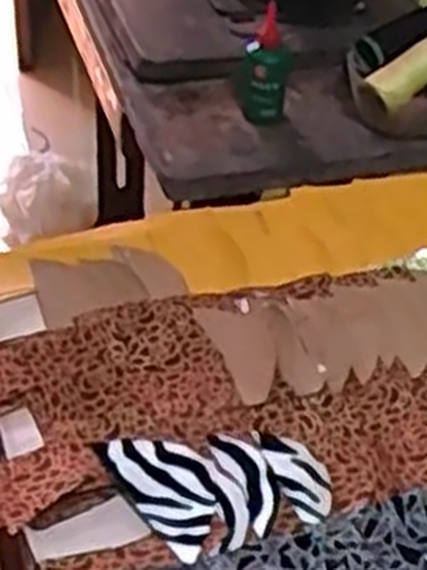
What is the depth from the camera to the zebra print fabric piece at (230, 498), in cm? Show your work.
Edge pixels: (124, 496), (333, 487)
Physical size parallel to the image plane: about 13.5 cm
Apparent size = sqrt((333 - 124)^2 + (496 - 487)^2) = 209 px
Focal length: about 1080 px
Depth = focal length * physical size / apparent size = 1080 * 13.5 / 209 = 69.8 cm
